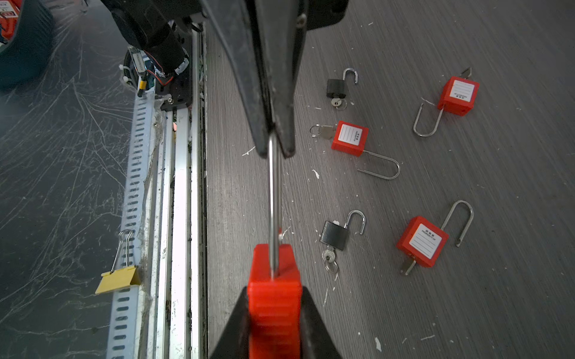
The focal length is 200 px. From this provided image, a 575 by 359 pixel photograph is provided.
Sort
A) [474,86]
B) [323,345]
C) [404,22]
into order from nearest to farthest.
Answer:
1. [323,345]
2. [474,86]
3. [404,22]

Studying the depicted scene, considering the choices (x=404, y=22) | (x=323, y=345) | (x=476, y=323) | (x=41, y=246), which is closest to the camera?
(x=323, y=345)

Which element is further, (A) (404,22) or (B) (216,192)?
(A) (404,22)

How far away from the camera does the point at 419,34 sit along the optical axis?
0.37 m

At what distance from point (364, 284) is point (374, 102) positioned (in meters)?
0.27

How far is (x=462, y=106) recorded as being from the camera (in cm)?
29.7

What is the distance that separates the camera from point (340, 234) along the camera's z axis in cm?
27.0

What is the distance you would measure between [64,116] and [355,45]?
0.59m

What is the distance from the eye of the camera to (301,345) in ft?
0.25

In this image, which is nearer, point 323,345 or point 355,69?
point 323,345

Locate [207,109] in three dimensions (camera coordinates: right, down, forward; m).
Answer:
(-0.127, -0.125, 0.377)

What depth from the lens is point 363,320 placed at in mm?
247

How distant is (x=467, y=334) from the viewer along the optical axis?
231mm

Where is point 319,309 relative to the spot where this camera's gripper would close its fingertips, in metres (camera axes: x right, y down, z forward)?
(0.059, 0.104, 0.162)

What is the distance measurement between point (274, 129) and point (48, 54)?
0.71m

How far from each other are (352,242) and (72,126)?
548 millimetres

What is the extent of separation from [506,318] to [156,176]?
1.655 ft

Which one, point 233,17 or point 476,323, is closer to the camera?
point 233,17

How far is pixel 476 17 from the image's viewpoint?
1.196ft

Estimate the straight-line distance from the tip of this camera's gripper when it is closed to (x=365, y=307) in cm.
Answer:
21.8

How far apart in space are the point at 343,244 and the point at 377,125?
18.7cm

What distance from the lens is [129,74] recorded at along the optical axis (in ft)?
1.35

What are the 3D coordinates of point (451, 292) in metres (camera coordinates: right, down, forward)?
(0.215, 0.128, 0.245)

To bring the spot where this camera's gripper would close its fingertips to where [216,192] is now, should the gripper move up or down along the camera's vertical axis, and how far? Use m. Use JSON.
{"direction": "up", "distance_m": 0.033}

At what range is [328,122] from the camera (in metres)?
0.34

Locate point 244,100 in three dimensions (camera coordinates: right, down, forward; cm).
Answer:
(-1.1, -2.8, 7.4)

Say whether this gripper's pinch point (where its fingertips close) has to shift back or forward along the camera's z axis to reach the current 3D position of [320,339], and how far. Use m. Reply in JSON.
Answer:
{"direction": "back", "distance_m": 0.031}
